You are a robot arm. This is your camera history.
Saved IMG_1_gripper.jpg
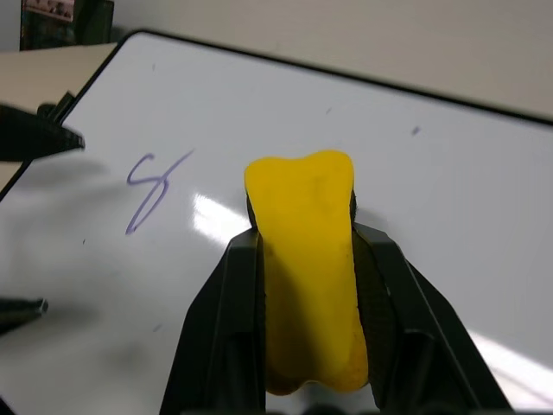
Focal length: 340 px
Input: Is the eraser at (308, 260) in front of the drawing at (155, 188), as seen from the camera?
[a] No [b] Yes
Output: b
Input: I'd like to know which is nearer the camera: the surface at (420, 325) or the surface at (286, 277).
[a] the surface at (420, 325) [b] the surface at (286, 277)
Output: a
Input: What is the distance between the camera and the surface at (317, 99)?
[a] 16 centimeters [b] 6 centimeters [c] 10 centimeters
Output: a
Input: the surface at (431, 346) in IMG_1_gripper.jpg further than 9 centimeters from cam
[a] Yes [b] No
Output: b
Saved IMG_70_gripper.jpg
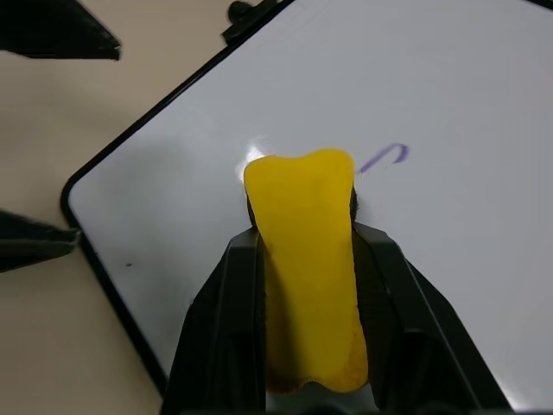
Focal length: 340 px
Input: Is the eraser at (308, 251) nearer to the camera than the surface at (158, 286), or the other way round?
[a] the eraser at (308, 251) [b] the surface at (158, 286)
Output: a
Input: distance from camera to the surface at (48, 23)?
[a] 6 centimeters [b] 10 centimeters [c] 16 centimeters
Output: b
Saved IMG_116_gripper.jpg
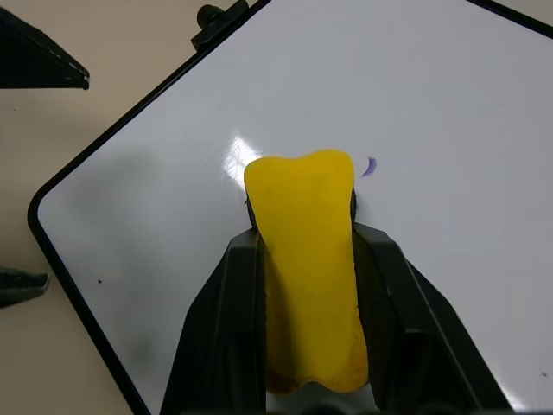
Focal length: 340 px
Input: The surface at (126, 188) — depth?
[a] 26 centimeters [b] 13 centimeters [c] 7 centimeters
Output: b
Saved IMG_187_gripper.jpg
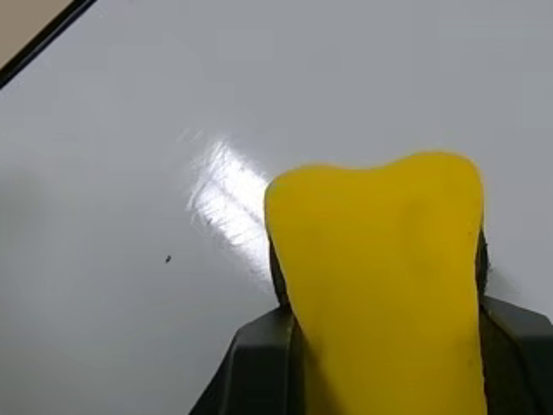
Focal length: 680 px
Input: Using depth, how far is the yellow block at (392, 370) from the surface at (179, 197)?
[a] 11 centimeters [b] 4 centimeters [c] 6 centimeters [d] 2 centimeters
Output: c
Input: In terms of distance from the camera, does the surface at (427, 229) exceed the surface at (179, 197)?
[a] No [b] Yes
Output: a
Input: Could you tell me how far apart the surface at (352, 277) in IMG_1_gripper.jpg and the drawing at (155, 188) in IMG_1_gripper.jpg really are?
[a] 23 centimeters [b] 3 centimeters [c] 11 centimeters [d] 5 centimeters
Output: c
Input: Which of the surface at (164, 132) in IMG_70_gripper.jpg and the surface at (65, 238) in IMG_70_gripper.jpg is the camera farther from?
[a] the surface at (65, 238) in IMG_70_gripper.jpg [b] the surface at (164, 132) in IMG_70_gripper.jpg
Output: b
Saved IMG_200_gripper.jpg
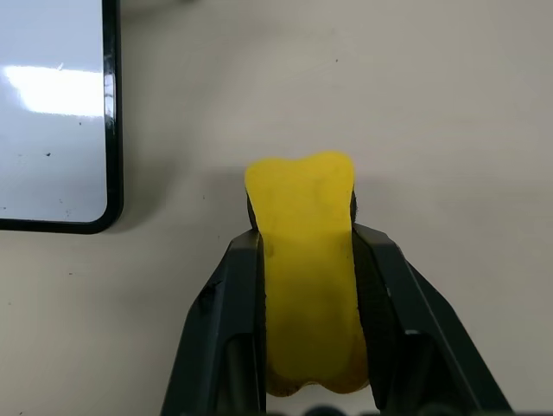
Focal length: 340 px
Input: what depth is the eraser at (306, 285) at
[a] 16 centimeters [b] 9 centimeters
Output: b
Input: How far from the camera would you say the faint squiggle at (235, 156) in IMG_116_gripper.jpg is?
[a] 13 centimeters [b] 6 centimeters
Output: a
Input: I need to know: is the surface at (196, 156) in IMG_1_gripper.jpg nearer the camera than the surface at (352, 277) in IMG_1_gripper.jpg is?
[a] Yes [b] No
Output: b
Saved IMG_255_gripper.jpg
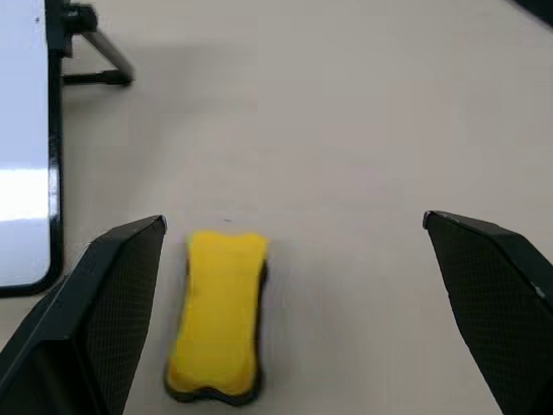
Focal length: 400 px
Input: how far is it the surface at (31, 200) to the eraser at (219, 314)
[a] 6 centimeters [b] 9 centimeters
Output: b
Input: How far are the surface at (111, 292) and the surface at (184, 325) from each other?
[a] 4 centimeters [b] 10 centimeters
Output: b
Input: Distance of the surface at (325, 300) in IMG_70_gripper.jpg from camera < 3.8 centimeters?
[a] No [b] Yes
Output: a
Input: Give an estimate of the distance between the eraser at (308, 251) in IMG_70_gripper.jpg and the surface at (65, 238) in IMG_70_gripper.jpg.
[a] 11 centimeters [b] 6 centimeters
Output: b
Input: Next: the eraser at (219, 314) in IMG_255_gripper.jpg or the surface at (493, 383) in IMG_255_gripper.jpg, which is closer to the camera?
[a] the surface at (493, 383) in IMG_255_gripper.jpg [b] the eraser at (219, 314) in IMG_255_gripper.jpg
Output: a
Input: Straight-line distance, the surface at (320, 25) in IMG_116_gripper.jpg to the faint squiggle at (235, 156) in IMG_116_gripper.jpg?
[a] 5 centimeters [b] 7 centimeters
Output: b
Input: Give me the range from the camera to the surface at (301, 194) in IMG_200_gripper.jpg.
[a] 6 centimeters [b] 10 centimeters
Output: b
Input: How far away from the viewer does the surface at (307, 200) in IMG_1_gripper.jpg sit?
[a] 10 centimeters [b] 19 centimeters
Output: a
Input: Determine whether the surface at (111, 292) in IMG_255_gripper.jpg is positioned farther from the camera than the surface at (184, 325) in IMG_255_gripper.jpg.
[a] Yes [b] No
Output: b
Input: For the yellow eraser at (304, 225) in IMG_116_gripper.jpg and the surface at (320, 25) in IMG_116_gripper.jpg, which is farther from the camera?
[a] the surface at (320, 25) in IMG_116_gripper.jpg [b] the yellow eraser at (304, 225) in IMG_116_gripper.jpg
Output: a
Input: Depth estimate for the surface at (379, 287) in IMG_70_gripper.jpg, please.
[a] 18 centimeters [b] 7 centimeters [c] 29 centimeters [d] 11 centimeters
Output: b
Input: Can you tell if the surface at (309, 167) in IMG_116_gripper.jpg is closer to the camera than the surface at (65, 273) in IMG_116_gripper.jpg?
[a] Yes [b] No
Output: a
